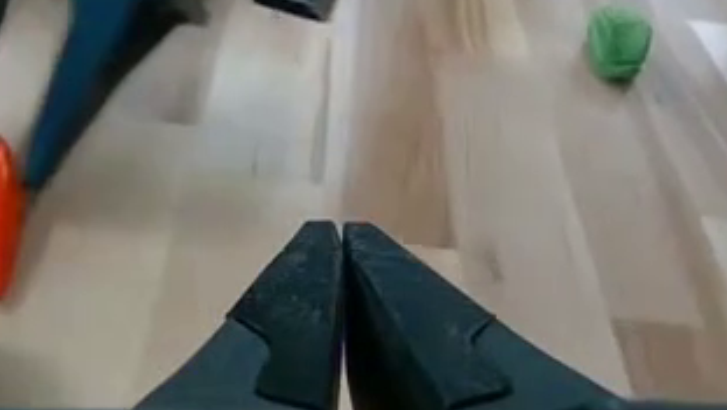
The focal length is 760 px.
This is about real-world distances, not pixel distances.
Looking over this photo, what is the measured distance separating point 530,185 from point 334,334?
0.704 ft

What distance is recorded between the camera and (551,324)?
233mm

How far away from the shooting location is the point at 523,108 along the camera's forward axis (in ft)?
1.01

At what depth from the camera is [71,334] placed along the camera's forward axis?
201 mm

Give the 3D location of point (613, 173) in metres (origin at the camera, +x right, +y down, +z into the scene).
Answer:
(0.091, -0.012, 0.289)

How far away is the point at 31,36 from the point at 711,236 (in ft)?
0.87

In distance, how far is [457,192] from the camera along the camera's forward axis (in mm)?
269

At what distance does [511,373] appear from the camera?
0.219 feet

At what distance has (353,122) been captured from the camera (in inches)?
11.26

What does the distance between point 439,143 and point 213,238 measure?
9.7 cm

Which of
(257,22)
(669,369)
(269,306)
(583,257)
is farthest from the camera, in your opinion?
(257,22)

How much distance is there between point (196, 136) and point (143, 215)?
0.140 feet

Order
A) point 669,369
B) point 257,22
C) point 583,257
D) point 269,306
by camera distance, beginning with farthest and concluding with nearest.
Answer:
point 257,22, point 583,257, point 669,369, point 269,306

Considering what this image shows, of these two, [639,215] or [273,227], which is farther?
[639,215]

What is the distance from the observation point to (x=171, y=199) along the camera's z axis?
9.54 inches

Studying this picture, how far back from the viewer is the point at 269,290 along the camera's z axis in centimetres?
8.1

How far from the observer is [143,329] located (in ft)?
0.68

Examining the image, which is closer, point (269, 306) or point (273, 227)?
point (269, 306)

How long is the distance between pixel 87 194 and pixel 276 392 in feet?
0.64

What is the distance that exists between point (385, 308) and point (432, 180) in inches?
7.59

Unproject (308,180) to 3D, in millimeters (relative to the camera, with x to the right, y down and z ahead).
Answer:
(-19, -9, 260)

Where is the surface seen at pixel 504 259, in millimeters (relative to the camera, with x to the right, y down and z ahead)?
(44, 17, 249)

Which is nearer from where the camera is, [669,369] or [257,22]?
[669,369]
